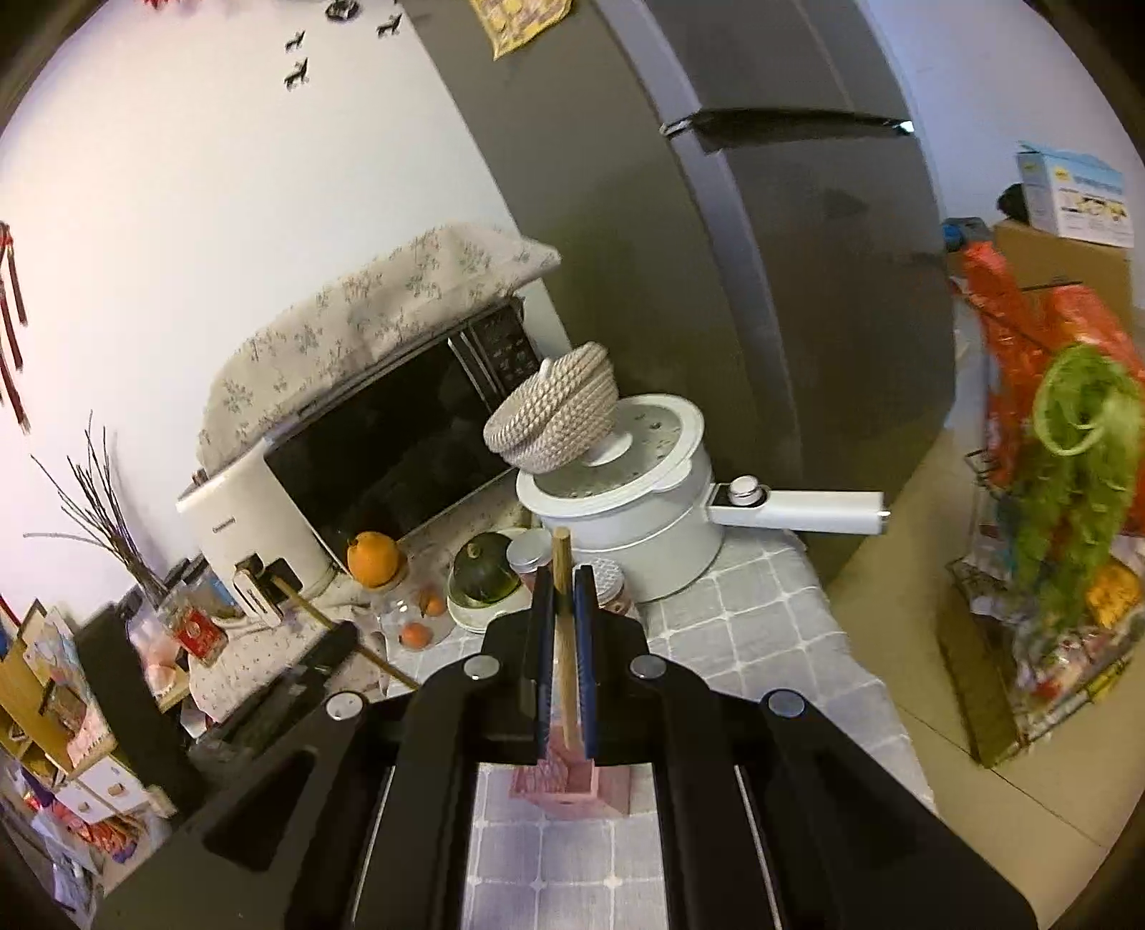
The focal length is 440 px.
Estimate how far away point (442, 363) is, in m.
0.618
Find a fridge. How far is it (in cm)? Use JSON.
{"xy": [752, 215], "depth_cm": 39.9}
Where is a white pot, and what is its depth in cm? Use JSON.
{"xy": [630, 501], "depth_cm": 43.1}
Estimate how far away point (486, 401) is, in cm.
65.5
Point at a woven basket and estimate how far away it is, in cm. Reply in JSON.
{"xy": [555, 423], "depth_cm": 46.1}
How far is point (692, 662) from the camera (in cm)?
44.1
